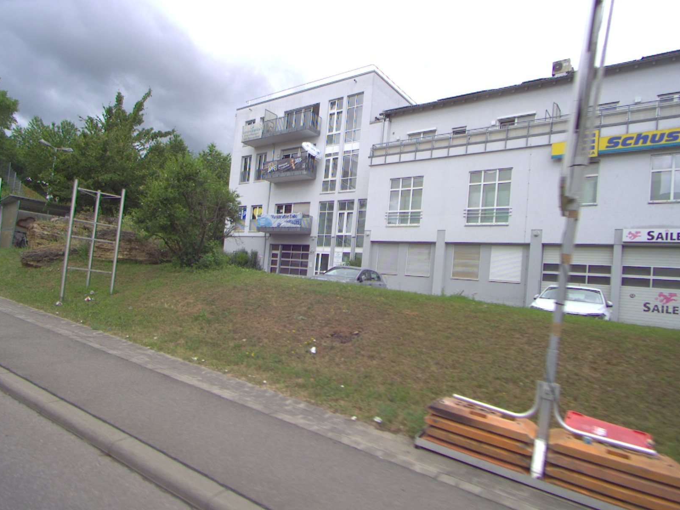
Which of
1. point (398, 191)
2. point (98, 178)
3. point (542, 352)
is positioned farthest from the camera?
point (398, 191)

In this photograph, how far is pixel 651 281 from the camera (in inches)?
757

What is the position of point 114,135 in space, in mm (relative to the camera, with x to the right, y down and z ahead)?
(-9222, -4679, 16743)

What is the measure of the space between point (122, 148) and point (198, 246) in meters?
9.11

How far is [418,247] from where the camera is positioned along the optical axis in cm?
2600

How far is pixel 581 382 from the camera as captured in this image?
4998 millimetres

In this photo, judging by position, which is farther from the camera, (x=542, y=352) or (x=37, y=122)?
(x=37, y=122)

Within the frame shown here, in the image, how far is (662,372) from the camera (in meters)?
5.10

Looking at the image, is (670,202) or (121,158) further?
(670,202)

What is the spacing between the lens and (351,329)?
6399mm

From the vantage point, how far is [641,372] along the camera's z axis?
16.6 feet

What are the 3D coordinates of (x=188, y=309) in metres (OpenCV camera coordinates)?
(-2.79, 0.96, 7.52)

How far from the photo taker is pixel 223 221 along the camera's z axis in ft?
33.2

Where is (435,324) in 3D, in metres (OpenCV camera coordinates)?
(1.45, 1.02, 6.47)

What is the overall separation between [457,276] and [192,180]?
18.0 metres

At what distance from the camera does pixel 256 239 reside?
36578 mm

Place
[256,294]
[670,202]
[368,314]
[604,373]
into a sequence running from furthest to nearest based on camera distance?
[670,202]
[256,294]
[368,314]
[604,373]

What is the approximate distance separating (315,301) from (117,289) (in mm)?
4462

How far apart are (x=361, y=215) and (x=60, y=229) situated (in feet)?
73.8

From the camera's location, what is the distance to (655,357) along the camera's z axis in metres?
5.37

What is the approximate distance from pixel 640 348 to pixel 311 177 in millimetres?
28644

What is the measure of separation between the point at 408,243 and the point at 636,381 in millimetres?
21525

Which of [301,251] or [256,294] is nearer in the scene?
[256,294]
